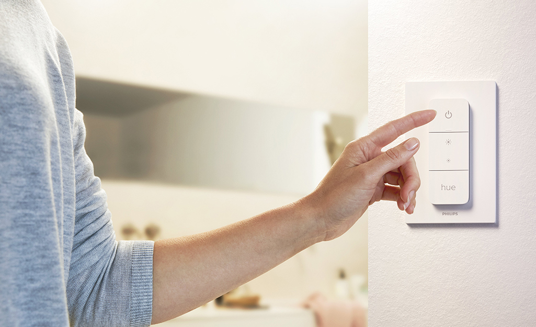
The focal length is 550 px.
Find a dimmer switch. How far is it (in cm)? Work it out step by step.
Position in the image: (448, 152)
Endpoints: (447, 203), (449, 99)
Apparent size = sqrt((449 - 447)^2 + (203 - 99)^2) = 104 px
Real size ≈ 9.3 cm
Depth = focal length * real size / apparent size = 550 * 9.3 / 104 = 49.2 cm
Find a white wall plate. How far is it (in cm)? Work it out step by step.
Position in the image: (476, 149)
Endpoints: (456, 82), (462, 222)
Apparent size = sqrt((462 - 456)^2 + (222 - 82)^2) = 140 px
Real size ≈ 12.5 cm
Depth = focal length * real size / apparent size = 550 * 12.5 / 140 = 49.1 cm
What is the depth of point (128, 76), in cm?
51.6
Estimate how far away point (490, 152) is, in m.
0.489
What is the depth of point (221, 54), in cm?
53.1
